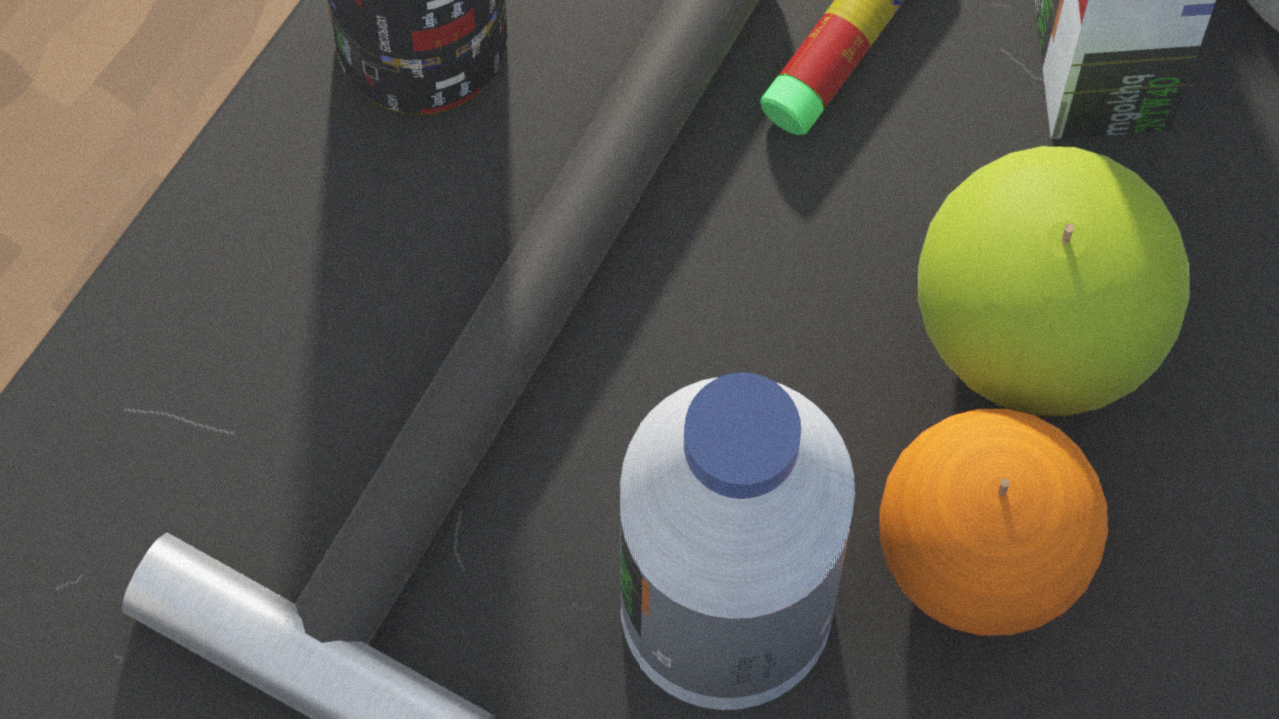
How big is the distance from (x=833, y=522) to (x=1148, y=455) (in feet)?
0.57

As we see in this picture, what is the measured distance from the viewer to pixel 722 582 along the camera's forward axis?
3.653 ft

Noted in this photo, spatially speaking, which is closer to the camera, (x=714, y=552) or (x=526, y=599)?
(x=714, y=552)

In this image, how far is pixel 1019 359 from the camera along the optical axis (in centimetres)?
120.9

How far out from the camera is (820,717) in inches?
48.61

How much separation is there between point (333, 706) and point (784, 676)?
0.13m

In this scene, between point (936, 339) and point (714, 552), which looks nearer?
point (714, 552)

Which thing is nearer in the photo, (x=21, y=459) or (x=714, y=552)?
(x=714, y=552)

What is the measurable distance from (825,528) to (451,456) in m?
0.16

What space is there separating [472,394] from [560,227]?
2.30 inches

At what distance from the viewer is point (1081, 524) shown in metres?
1.20

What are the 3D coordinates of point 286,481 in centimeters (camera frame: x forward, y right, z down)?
(125.6, -10.5, 3.6)

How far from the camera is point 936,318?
48.20 inches

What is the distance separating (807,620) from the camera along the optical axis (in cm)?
116.7

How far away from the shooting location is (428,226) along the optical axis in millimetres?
1282

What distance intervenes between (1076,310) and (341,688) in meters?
0.24

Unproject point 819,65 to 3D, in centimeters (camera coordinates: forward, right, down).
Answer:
(128.0, 5.5, -8.9)

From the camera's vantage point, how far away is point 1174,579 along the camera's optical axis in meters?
1.25

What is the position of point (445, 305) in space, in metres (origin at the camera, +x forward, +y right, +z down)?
(1.274, -0.059, -0.016)

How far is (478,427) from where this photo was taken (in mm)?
1239

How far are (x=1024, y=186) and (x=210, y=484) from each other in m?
0.26
